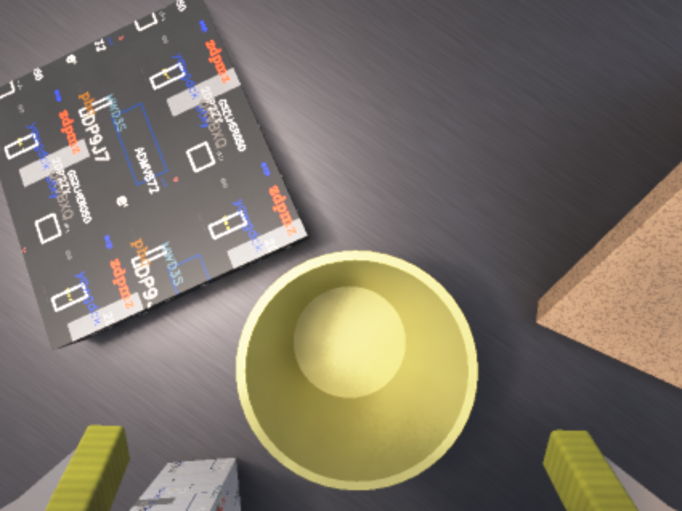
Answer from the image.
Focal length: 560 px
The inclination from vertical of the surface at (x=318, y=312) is 90°.
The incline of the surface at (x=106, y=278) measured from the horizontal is 14°.
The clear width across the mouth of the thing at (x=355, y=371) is 81 mm.
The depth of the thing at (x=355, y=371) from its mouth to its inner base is 73 mm.
